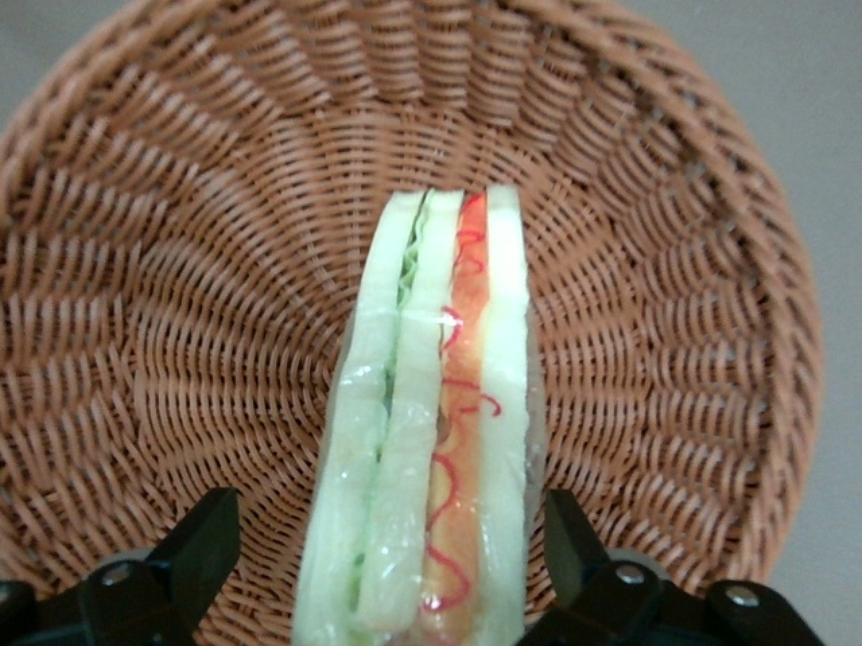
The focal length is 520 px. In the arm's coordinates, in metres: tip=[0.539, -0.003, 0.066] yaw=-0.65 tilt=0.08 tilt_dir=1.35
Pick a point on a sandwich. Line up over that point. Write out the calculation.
Sandwich: pixel (431, 431)
Going straight down, the gripper lands at: (395, 497)
Error right in the image ≈ 0.013 m
Error up in the image ≈ 0.031 m
Image right, in the arm's axes = (cos(yaw), sin(yaw)) = (cos(-0.65), sin(-0.65)) = (0.796, -0.605)
Image up, in the arm's axes = (-sin(yaw), cos(yaw)) = (0.605, 0.796)
Move = error right × image right + error up × image up = 0.013 × (0.796, -0.605) + 0.031 × (0.605, 0.796) = (0.029, 0.017) m
Goal = tip + move = (0.539, -0.003) + (0.029, 0.017) = (0.568, 0.014) m
Distance to move = √(0.029² + 0.017²) = 0.034 m
Lined up before moving (within 0.02 m)? 0.034 ≥ 0.02, so no
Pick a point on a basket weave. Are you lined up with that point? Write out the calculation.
Basket weave: pixel (177, 283)
Going straight down, the gripper lands at: (395, 497)
Error right in the image ≈ -0.095 m
Error up in the image ≈ 0.069 m
Image right, in the arm's axes = (cos(yaw), sin(yaw)) = (cos(-0.65), sin(-0.65)) = (0.796, -0.605)
Image up, in the arm's axes = (-sin(yaw), cos(yaw)) = (0.605, 0.796)
Move = error right × image right + error up × image up = -0.095 × (0.796, -0.605) + 0.069 × (0.605, 0.796) = (-0.034, 0.112) m
Goal = tip + move = (0.539, -0.003) + (-0.034, 0.112) = (0.505, 0.109) m
Distance to move = √((-0.034)² + 0.112²) = 0.117 m
Lined up (within 0.02 m)? 0.117 ≥ 0.02, so no
